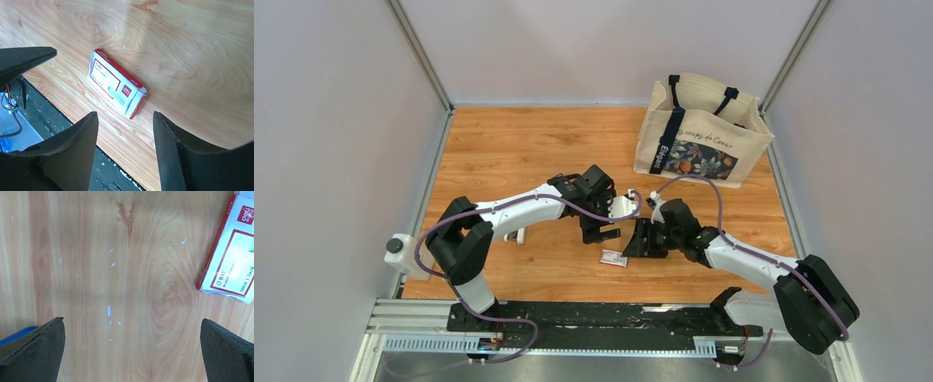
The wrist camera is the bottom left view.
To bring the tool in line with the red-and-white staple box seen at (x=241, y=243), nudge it right.
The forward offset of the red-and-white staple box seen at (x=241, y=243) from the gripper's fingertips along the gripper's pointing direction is 52mm.
